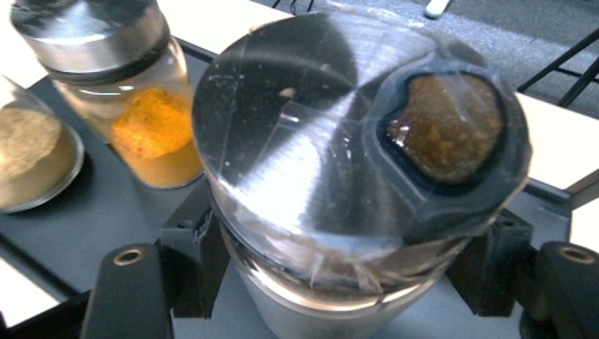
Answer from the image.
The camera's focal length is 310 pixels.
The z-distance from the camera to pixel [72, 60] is 117 mm.
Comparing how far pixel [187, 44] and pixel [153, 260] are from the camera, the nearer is pixel [153, 260].
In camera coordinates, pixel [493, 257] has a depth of 72 mm.
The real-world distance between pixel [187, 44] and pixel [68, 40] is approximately 178 mm.
